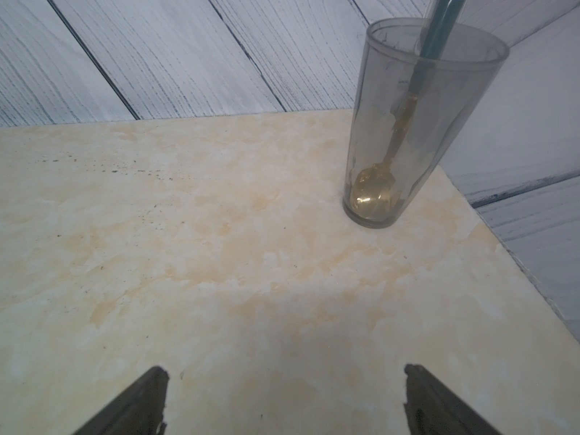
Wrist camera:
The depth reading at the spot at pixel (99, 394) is 0.147 m.
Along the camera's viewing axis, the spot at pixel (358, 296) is 0.194 m out.
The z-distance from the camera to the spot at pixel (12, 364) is 0.156 m.
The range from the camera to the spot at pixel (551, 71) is 0.236 m.
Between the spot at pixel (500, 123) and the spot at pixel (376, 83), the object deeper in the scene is the spot at pixel (500, 123).
